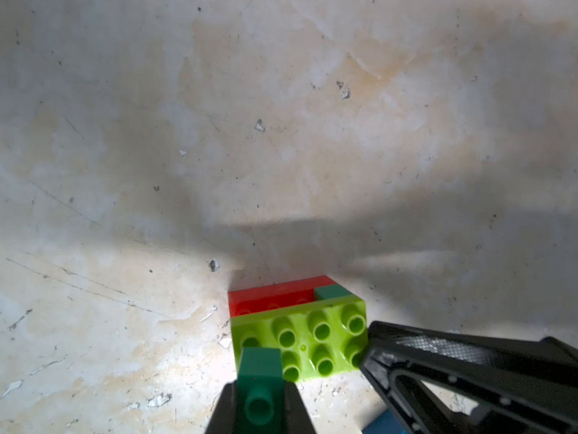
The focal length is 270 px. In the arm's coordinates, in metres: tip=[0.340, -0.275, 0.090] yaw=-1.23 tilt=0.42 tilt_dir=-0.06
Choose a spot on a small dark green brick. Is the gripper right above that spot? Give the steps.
Small dark green brick: pixel (260, 364)
Where the gripper would land: (253, 356)
Gap right in the picture ≈ -0.003 m
Gap up in the picture ≈ 0.013 m, after correcting for the viewing angle (in raw pixels, the point is below the landing spot)
Picture right, in the arm's axes = (cos(yaw), sin(yaw)) = (cos(-1.23), sin(-1.23)) = (0.334, -0.942)
Picture up, in the arm's axes = (-sin(yaw), cos(yaw)) = (0.942, 0.334)
Move = gap right × picture right + gap up × picture up = -0.003 × (0.334, -0.942) + 0.013 × (0.942, 0.334) = (0.011, 0.007) m
Target = tip + move = (0.340, -0.275) + (0.011, 0.007) = (0.351, -0.268) m
Length of the move = √(0.011² + 0.007²) = 0.013 m
Lined up (within 0.02 m)? 0.013 < 0.02, so yes
